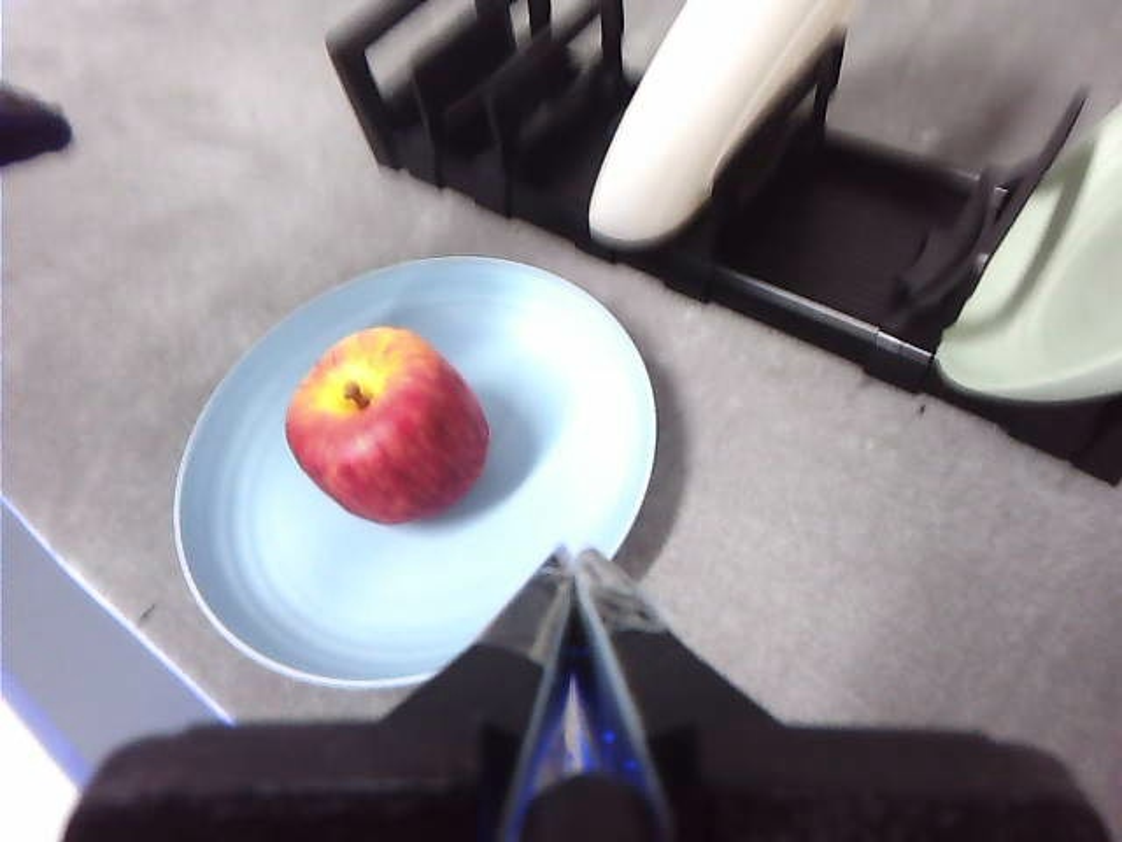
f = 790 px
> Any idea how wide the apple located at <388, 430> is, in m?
Approximately 0.076 m.
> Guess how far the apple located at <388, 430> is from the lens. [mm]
Approximately 277 mm.
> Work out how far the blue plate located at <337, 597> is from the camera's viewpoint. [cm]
Somewhere near 31.2 cm.
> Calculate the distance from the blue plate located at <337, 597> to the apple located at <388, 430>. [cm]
8.0 cm or so.
